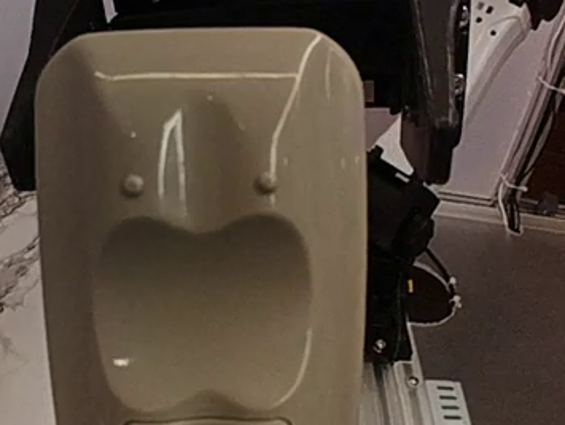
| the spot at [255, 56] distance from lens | 7.2 cm |
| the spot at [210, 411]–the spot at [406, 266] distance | 44.4 cm |
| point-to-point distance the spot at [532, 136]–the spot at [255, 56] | 71.5 cm |
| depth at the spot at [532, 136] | 68.9 cm |
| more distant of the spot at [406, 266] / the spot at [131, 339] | the spot at [406, 266] |
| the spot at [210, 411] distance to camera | 6.9 cm |
